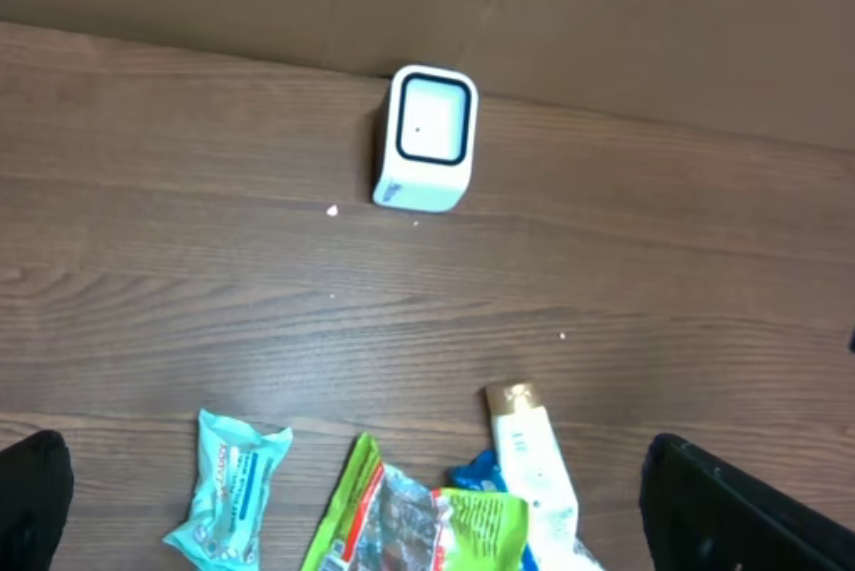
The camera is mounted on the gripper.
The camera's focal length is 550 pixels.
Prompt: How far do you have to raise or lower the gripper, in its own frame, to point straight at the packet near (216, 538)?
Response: Down: 293mm.

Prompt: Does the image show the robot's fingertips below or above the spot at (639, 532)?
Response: Above.

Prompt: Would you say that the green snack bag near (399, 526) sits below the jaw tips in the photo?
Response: Yes.

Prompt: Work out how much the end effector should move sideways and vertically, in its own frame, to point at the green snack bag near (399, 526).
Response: Right: 40mm, down: 311mm.

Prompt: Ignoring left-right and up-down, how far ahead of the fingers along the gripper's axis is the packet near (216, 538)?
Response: 210mm.

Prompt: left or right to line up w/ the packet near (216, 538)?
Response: Left.

